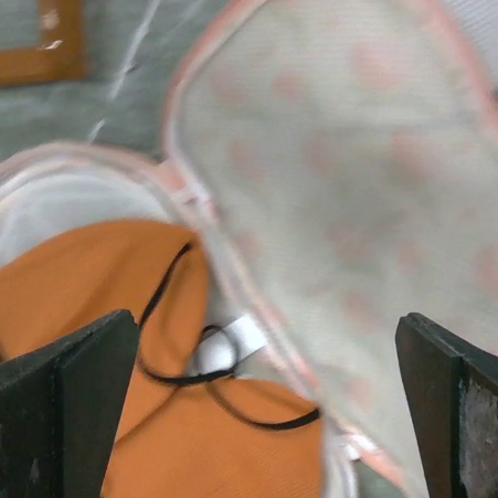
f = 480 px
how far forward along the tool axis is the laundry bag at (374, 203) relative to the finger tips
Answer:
To be level with the laundry bag at (374, 203), the gripper must still advance 123 millimeters.
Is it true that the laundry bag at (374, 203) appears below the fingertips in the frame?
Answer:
No.
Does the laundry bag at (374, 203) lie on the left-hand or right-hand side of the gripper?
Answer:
To grasp the laundry bag at (374, 203), the jaws have to slide right.
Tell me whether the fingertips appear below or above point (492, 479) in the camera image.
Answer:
The fingertips appear above point (492, 479) in the camera image.
